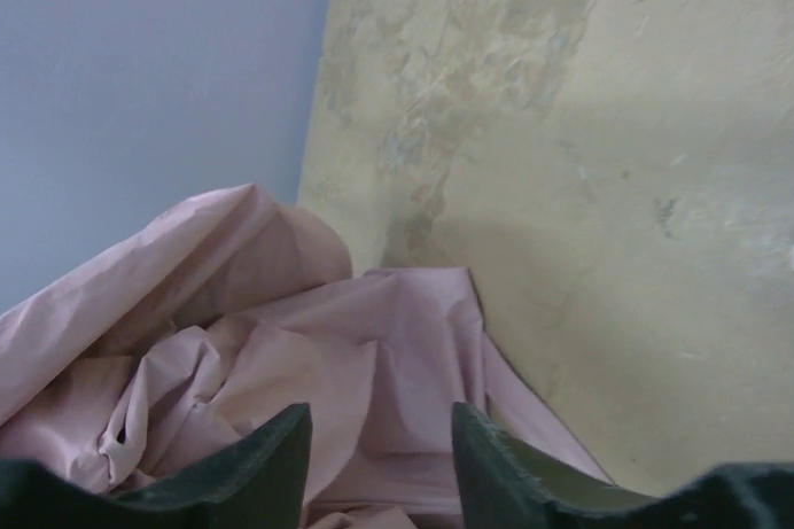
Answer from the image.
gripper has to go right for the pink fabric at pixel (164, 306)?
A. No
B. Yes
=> A
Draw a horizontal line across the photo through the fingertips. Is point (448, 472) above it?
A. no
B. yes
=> A
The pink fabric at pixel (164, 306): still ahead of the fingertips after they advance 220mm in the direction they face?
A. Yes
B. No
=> B
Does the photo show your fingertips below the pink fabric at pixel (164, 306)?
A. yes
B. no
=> A
